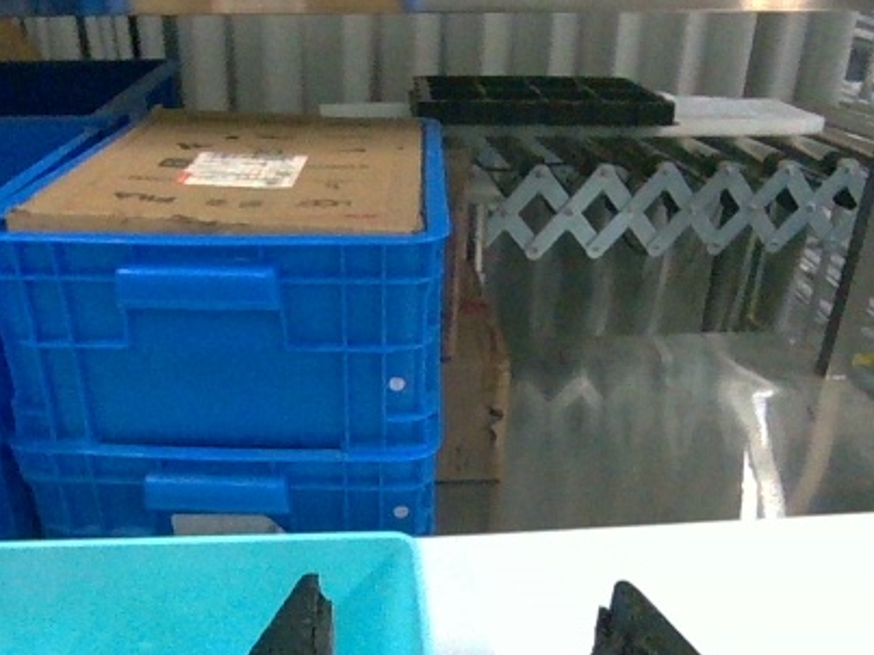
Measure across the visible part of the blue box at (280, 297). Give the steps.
True size ≈ 30.0 cm
Endpoints: (0, 324), (441, 283)
Apparent size = √((441 - 0)² + (324 - 283)²) = 443 px
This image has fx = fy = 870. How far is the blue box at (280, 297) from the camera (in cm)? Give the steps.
Distance = focal length × true size / apparent size = 870 × 30.0 / 443 = 58.9 cm
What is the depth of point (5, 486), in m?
0.646
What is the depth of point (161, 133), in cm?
83.5
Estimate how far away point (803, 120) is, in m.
1.626
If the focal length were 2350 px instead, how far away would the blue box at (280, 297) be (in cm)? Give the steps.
Distance = focal length × true size / apparent size = 2350 × 30.0 / 443 = 159.1 cm
